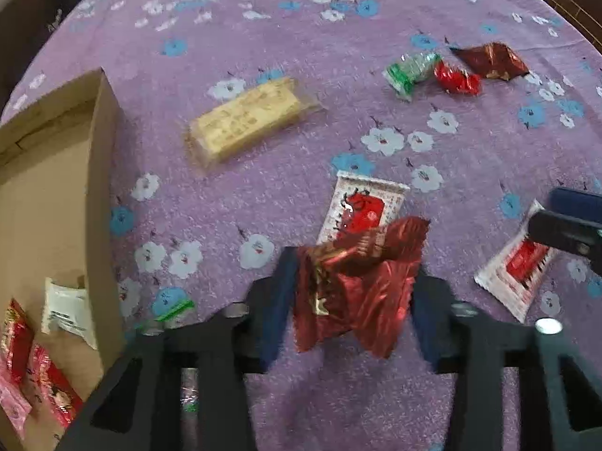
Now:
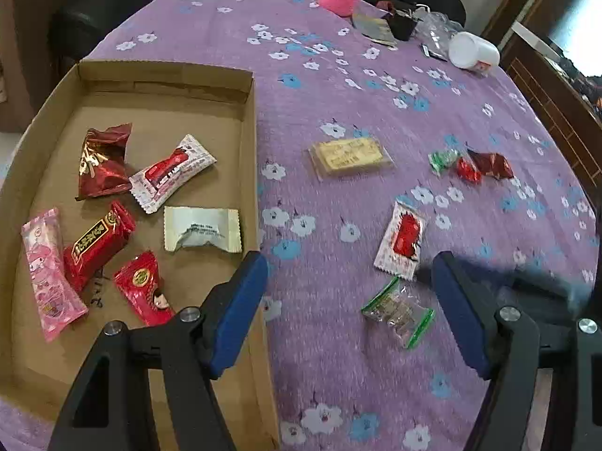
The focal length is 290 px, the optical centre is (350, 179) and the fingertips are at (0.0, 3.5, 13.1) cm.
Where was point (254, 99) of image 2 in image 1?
[108, 102]
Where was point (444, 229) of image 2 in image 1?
[430, 191]
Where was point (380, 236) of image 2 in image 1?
[310, 242]
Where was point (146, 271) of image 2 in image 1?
[44, 366]
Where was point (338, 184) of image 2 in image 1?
[232, 173]
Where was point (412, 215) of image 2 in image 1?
[366, 192]
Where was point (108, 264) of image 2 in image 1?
[30, 359]
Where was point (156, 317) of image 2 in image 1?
[64, 414]
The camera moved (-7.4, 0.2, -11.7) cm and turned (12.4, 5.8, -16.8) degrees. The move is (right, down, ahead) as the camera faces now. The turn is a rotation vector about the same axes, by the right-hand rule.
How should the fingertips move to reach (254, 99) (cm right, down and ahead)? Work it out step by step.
Match in image 1: (108, 102)
Lens distortion: too large to triangulate
Estimated depth ≈ 24.2 cm
Right of the camera ≈ -8.6 cm
Down from the camera ≈ -7.1 cm
Offset = (right, down, depth) − fingertips = (-8.6, -7.1, 24.2) − (0.0, 3.5, 13.1) = (-8.6, -10.6, 11.1) cm
Would closing now pinch that exact spot? no
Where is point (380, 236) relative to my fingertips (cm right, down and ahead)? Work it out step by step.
Match in image 1: (310, 242)
Lens distortion: small
Without the rotation = (310, 242) rotated by (-12.4, -5.8, 16.8) degrees = (248, 293)
Disparity in x = 248 − 380 = -132 px
Pixels from centre = 248 − 350 = -102 px
Depth = (focal length × move right − pixels from centre × move ahead) / disparity = (290 × (-7.4) − (-102) × (-11.7)) / (-132) = (-2146 − 1193.4) / (-132) = -3339.4 / (-132) = 25.3 cm
Right of the camera ≈ 2.7 cm
Down from the camera ≈ 5.1 cm
Offset = (right, down, depth) − fingertips = (2.7, 5.1, 25.3) − (0.0, 3.5, 13.1) = (2.7, 1.6, 12.2) cm
Would closing now pinch that exact spot? no
